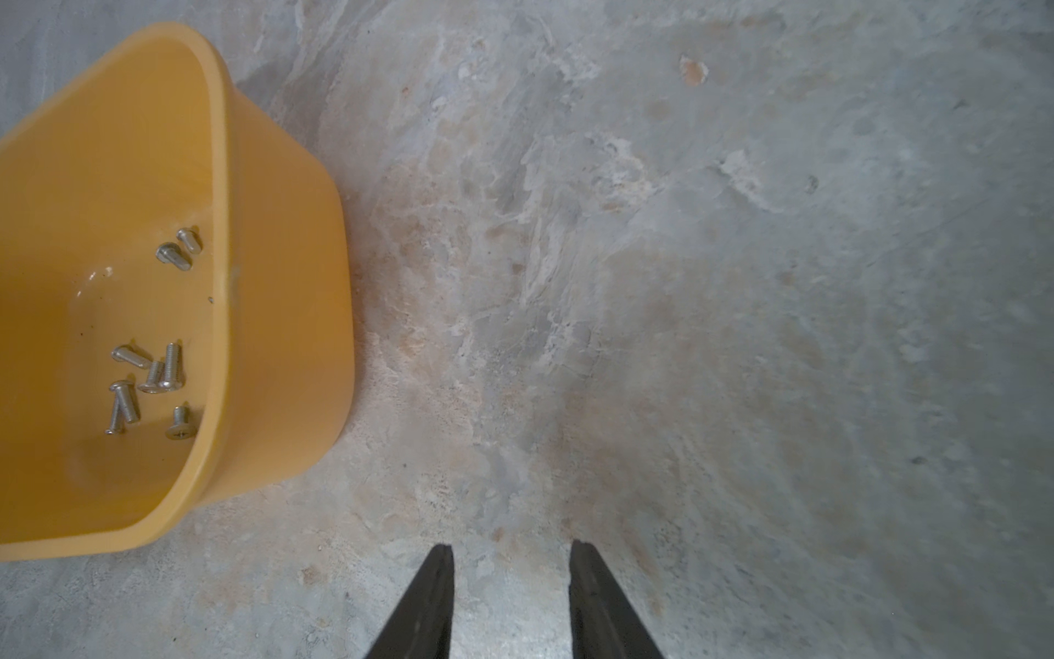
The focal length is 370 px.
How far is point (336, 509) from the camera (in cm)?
16.4
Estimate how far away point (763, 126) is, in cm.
12.1
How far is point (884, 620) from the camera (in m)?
0.099
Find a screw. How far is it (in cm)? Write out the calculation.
Pixel: (122, 387)
Endpoints: (118, 380), (137, 421)
Size in pixels = sqrt((137 - 118)^2 + (421 - 380)^2) = 45 px
Physical size: about 2.6 cm
Depth = focal length * physical size / size in pixels = 370 * 2.6 / 45 = 21.4 cm
